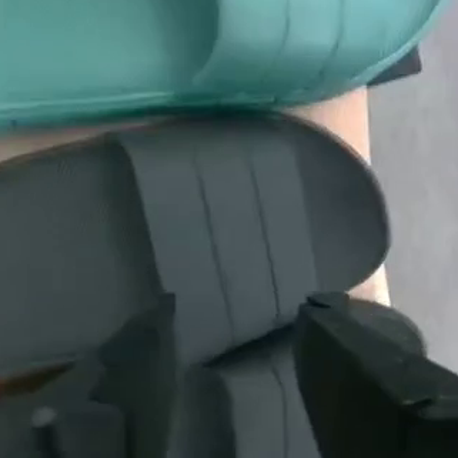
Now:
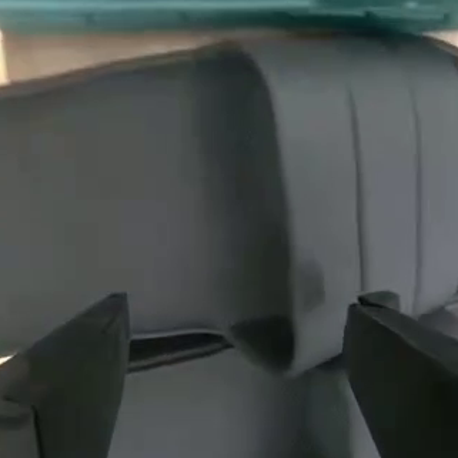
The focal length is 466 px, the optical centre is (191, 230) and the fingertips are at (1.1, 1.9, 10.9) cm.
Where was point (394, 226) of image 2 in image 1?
[247, 260]
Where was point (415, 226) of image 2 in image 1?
[264, 258]
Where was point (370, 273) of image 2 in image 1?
[233, 296]
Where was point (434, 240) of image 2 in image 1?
[282, 267]
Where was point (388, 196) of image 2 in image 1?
[238, 238]
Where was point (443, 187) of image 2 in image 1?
[281, 227]
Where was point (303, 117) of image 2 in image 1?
[162, 186]
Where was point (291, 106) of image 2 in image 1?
[152, 178]
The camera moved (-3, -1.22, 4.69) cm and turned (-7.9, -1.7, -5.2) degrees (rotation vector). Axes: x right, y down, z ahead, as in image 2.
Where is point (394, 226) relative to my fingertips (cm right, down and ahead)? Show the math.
Same point in image 1: (247, 260)
Lens distortion: small
Corrected for the turn = (247, 260) rotated by (7.9, 1.7, 5.2) degrees = (261, 201)
Parallax in x = 261 − 394 = -133 px
Pixels from centre = 261 − 191 = 70 px
Depth = (focal length × move right − pixels from centre × move ahead) ÷ parallax = (466 × (-3) − 70 × 4.69) ÷ (-133) = (-1398 − 328.3) ÷ (-133) = -1726.3 ÷ (-133) = 13.0 cm
Right of the camera = (x − centre x) × depth ÷ focal length = (394 − 191) × 13.0 ÷ 466 = 5.7 cm
Down from the camera = (y − centre y) × depth ÷ focal length = (226 − 230) × 13.0 ÷ 466 = -0.1 cm
From the fingertips = (right, down, depth) − fingertips = (5.7, -0.1, 13.0) − (1.1, 1.9, 10.9) = (4.6, -2.0, 2.1) cm
If I closed now, would that point be between the fingertips? no
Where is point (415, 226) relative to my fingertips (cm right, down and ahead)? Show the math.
Same point in image 1: (264, 258)
Lens distortion: small
Corrected for the turn = (264, 258) rotated by (7.9, 1.7, 5.2) degrees = (278, 201)
Parallax in x = 278 − 415 = -137 px
Pixels from centre = 278 − 191 = 87 px
Depth = (focal length × move right − pixels from centre × move ahead) ÷ parallax = (466 × (-3) − 87 × 4.69) ÷ (-137) = (-1398 − 408.03) ÷ (-137) = -1806.03 ÷ (-137) = 13.2 cm
Right of the camera = (x − centre x) × depth ÷ focal length = (415 − 191) × 13.2 ÷ 466 = 6.3 cm
Down from the camera = (y − centre y) × depth ÷ focal length = (226 − 230) × 13.2 ÷ 466 = -0.1 cm
From the fingertips = (right, down, depth) − fingertips = (6.3, -0.1, 13.2) − (1.1, 1.9, 10.9) = (5.2, -2.0, 2.3) cm
If I closed now, would that point be between the fingertips? no
